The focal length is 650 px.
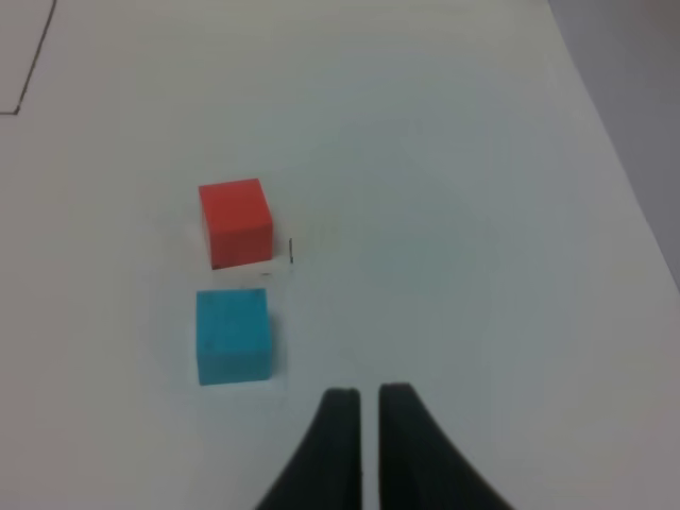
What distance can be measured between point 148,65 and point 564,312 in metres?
0.38

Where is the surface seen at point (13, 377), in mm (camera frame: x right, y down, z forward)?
(-183, 68, 363)

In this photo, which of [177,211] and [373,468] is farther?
[177,211]

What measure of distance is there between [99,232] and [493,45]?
0.41 meters

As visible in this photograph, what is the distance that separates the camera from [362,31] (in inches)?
24.37

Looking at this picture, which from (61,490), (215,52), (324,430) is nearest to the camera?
(324,430)

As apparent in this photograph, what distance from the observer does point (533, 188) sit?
51.5 centimetres

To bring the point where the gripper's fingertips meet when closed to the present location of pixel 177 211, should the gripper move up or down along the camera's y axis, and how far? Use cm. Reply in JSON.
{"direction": "up", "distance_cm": 6.1}

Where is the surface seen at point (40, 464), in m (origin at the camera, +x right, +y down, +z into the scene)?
(-0.155, 0.107, 0.336)

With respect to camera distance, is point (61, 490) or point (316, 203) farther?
point (316, 203)

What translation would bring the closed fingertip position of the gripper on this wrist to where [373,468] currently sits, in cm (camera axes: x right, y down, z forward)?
(1.5, 8.7, 23.9)

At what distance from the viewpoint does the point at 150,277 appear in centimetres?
41.6

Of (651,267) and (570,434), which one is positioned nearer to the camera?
(570,434)

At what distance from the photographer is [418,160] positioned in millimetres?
518

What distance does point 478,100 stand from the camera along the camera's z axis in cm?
57.7

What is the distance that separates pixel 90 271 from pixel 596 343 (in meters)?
0.33

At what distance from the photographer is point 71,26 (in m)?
0.56

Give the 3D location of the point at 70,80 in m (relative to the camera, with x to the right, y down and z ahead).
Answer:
(-0.216, -0.140, 0.521)

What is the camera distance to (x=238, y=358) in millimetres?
359

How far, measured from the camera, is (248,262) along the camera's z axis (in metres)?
0.43

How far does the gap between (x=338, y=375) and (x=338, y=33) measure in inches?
14.06

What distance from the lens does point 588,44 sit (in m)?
0.61

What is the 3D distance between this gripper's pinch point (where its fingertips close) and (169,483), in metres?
0.25

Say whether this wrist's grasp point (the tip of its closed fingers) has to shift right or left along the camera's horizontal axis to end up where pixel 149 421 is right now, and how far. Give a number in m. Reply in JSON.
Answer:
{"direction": "left", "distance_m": 0.109}

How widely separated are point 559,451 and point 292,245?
0.696 ft

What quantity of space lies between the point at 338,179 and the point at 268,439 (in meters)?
0.21

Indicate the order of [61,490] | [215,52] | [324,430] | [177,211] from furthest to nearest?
1. [215,52]
2. [177,211]
3. [61,490]
4. [324,430]
